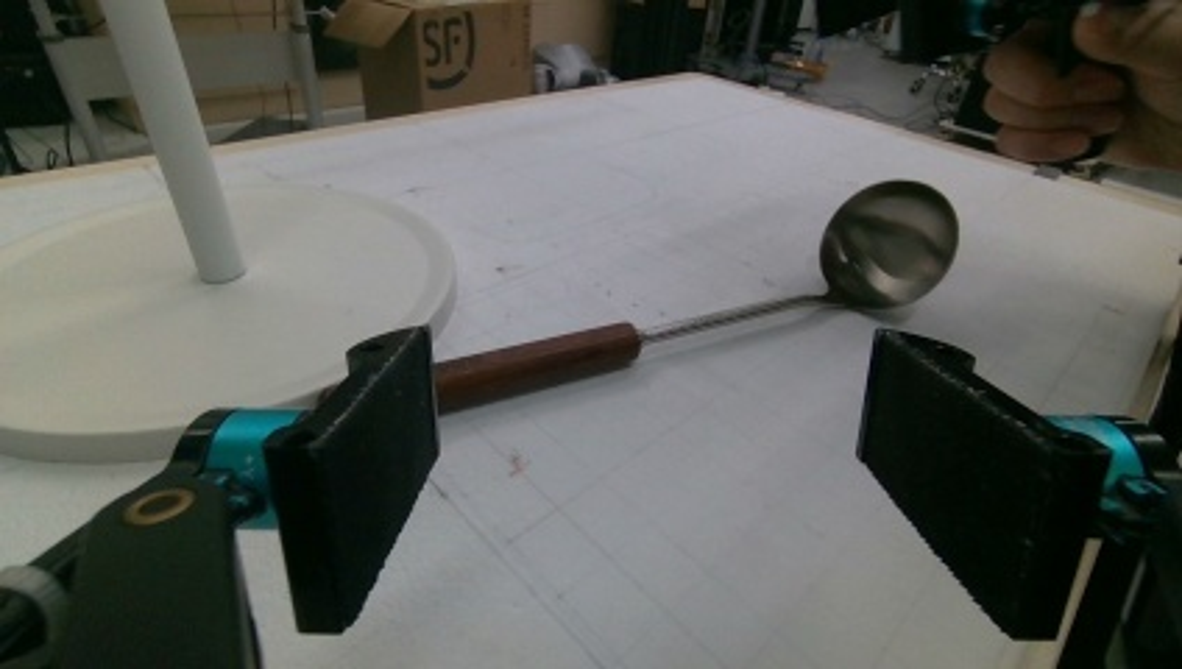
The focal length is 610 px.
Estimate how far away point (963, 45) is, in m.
0.205
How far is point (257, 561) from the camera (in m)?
0.173
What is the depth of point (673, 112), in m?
0.601
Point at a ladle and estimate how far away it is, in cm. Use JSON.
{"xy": [887, 243], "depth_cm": 31.0}
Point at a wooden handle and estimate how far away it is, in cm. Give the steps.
Position in the image: (486, 377)
Endpoints: (531, 343), (543, 389)
Apparent span = √((543 - 531)² + (389 - 343)²) = 48 px
True span ≈ 1.9 cm
Distance = focal length × true span / apparent span = 610 × 1.9 / 48 = 24.1 cm
